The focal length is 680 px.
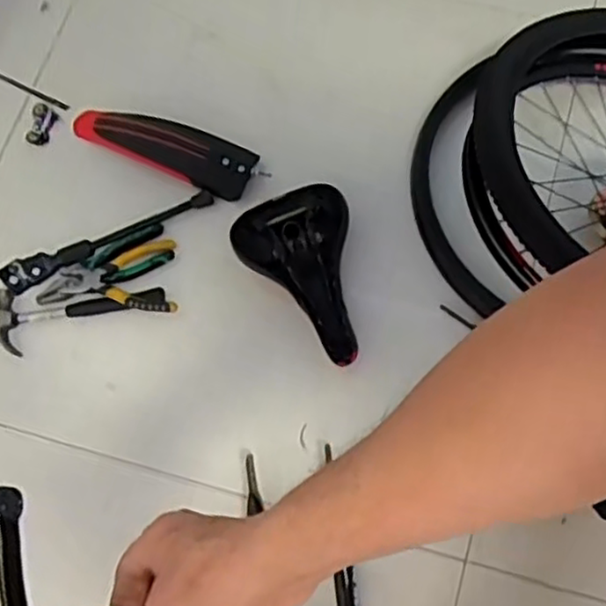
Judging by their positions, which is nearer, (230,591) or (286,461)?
(230,591)

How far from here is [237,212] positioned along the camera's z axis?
964mm

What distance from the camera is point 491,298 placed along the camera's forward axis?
869mm

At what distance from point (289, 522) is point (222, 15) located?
86.7 centimetres

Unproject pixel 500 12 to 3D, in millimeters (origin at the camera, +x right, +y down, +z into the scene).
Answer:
(293, -429, 980)

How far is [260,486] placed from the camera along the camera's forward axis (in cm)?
88.5

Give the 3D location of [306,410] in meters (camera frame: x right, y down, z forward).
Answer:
(0.007, 0.138, 0.883)

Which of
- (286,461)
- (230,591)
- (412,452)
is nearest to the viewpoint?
(412,452)

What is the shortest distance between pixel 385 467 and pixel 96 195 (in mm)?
809

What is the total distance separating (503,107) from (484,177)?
5.78 inches

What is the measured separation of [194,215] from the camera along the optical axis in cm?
97.8

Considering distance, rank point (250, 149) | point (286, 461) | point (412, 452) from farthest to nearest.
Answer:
point (250, 149) > point (286, 461) > point (412, 452)

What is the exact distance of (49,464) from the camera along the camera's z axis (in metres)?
0.916

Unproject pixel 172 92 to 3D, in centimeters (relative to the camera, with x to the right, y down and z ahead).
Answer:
(-18.3, -30.4, 102.4)

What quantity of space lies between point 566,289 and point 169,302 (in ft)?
2.383

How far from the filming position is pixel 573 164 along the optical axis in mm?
842

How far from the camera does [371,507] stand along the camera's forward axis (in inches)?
13.24

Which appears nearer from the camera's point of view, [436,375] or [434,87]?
[436,375]

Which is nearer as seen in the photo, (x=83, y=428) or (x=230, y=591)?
(x=230, y=591)

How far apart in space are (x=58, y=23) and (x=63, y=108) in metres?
0.160

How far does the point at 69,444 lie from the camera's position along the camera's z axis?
3.031 feet

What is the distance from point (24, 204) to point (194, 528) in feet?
2.474

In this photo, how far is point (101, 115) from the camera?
1008mm
